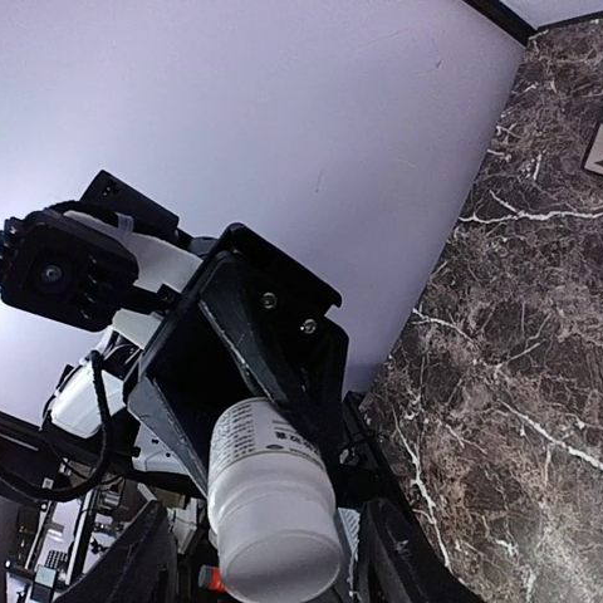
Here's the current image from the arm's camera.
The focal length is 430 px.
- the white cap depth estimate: 80 millimeters
